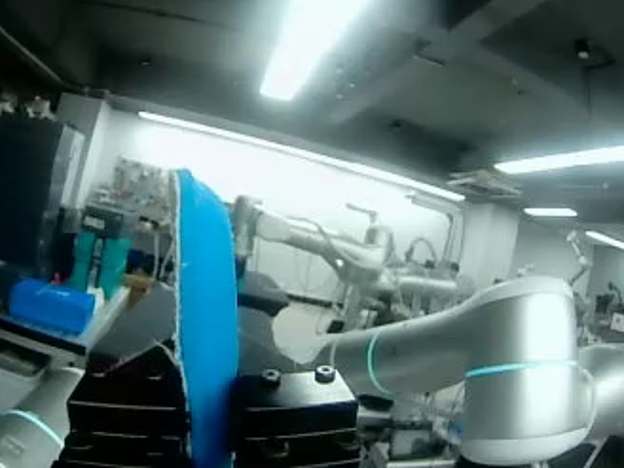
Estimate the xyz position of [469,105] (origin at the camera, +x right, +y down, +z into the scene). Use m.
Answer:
(1.604, -1.194, 3.590)

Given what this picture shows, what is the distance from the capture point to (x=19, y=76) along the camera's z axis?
3.766 meters

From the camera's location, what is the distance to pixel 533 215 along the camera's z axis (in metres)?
5.609

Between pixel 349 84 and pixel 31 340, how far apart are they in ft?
10.978

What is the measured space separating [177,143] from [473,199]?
415.6 centimetres

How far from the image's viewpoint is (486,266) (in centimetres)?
551.9

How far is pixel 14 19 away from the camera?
2.701m

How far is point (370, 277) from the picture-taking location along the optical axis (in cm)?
175.6

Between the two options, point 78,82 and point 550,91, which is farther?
point 78,82

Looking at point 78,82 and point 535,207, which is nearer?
point 78,82

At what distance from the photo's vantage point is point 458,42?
2.344 m

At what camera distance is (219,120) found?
4513 mm

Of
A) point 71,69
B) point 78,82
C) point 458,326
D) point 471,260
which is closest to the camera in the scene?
point 458,326

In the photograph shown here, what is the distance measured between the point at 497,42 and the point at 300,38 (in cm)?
152.3

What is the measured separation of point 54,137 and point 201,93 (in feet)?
10.270

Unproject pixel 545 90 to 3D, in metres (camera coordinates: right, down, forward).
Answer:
(2.055, -1.110, 2.822)

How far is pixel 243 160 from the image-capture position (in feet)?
15.469
